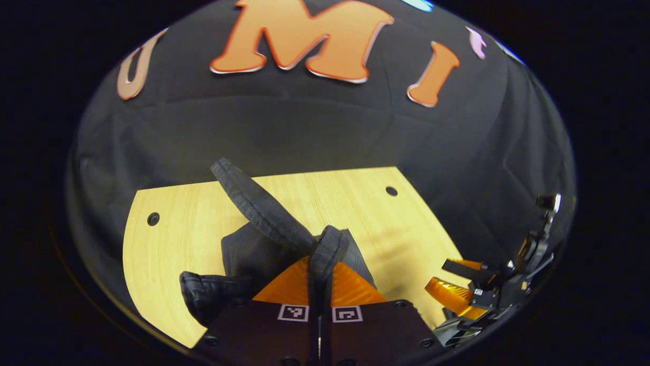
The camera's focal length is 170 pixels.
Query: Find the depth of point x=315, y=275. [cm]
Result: ~10.7 centimetres
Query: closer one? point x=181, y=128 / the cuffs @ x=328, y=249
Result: the cuffs @ x=328, y=249
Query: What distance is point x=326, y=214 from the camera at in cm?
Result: ~51.5 centimetres
